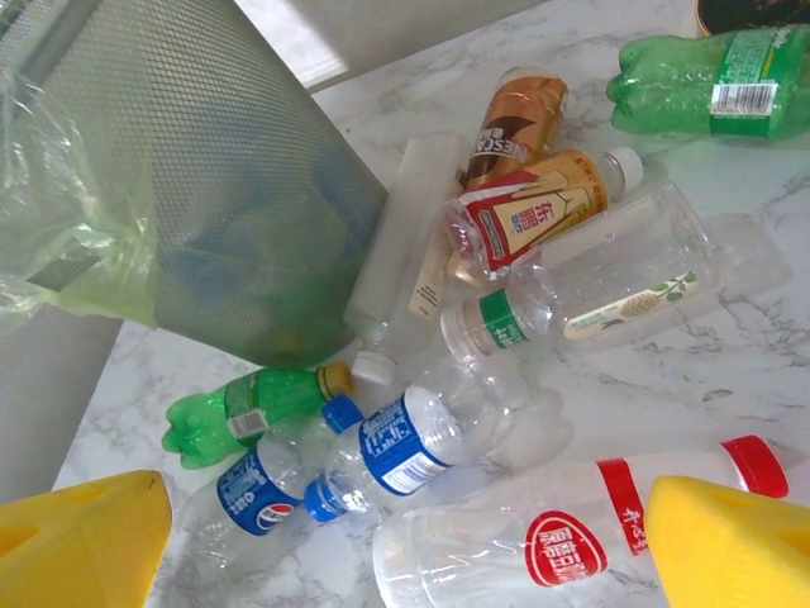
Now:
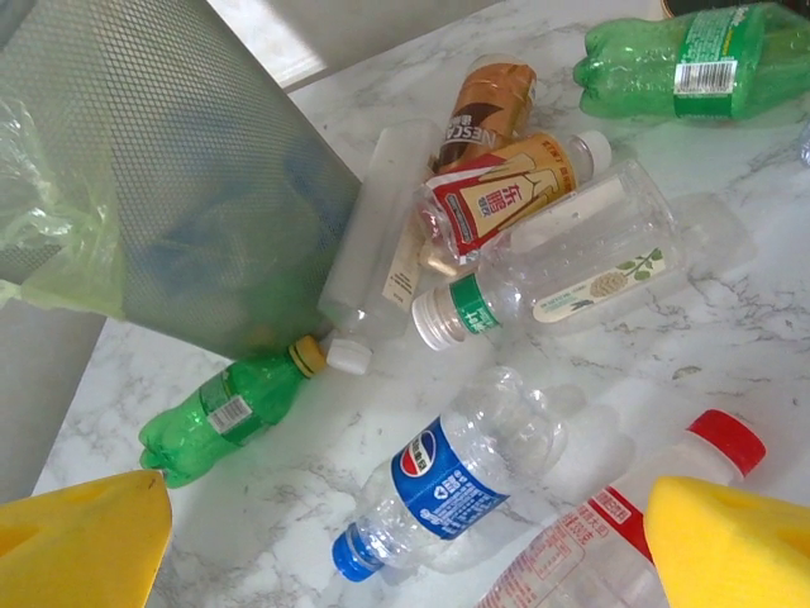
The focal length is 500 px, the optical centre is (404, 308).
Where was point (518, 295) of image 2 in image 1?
[549, 314]
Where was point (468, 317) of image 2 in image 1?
[498, 332]
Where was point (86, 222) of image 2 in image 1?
[125, 234]
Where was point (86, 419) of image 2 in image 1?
[106, 416]
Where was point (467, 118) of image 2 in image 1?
[499, 131]
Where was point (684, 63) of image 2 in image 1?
[722, 84]
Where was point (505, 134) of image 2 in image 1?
[536, 148]
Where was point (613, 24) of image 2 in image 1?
[648, 41]
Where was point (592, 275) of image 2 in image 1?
[625, 296]
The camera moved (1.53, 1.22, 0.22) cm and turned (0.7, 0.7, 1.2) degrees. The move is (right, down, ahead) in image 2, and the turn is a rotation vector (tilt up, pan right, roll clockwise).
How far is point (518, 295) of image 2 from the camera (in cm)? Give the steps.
Match in image 1: (549, 314)
Lens distortion: small
Corrected for the turn = (549, 314) rotated by (-0.7, -0.7, -1.2) degrees = (543, 317)
Parallax in x = 543 - 518 = 25 px
Pixels from centre = 543 - 404 = 139 px
Depth = (focal length × move right - pixels from centre × move ahead) / parallax = (500 × 1.53 - 139 × 0.22) / 25 = (765 - 30.58) / 25 = 734.42 / 25 = 29.4 cm
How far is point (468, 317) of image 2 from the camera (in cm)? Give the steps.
Match in image 1: (498, 332)
Lens distortion: small
Corrected for the turn = (498, 332) rotated by (-0.7, -0.7, -1.2) degrees = (492, 336)
Parallax in x = 492 - 468 = 24 px
Pixels from centre = 492 - 404 = 88 px
Depth = (focal length × move right - pixels from centre × move ahead) / parallax = (500 × 1.53 - 88 × 0.22) / 24 = (765 - 19.36) / 24 = 745.64 / 24 = 31.1 cm
